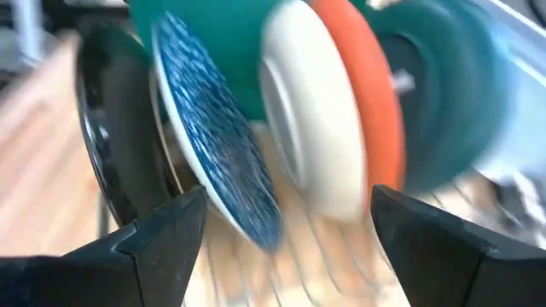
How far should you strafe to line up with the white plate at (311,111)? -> 0.6 inches right.
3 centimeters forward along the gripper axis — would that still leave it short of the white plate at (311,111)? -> Yes.
